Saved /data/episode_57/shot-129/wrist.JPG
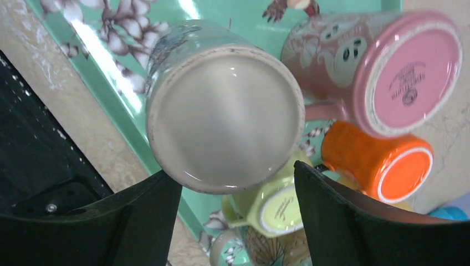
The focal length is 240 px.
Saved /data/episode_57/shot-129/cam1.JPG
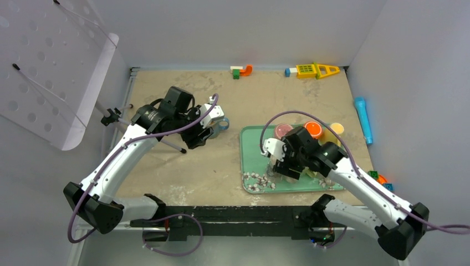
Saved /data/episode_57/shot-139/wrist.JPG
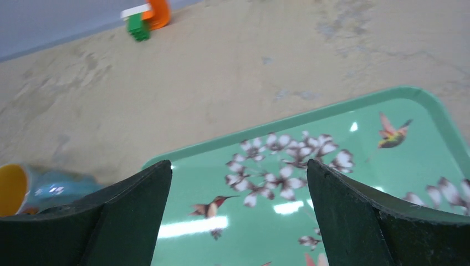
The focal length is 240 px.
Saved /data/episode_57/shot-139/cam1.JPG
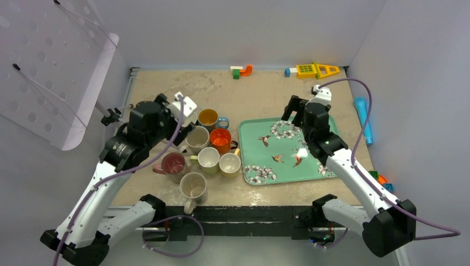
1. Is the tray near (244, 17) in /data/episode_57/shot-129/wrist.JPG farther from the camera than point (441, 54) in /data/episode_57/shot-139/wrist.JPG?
nope
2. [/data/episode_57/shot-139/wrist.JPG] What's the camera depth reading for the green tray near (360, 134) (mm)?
330 mm
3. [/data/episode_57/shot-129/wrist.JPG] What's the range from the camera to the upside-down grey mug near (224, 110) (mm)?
95 mm
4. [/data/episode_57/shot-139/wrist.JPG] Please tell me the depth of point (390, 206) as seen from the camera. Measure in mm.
74 mm
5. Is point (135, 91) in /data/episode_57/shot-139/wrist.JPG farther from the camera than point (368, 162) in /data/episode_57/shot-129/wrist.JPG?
yep
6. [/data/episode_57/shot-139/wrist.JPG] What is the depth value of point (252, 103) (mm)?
389 mm
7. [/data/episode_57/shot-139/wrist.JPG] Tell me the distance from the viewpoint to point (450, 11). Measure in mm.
356 mm
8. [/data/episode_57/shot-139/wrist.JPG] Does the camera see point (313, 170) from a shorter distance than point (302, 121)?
yep
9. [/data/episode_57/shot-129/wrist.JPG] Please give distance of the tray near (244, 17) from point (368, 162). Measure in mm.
190 mm
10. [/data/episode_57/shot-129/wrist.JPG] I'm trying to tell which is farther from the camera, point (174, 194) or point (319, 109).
point (319, 109)
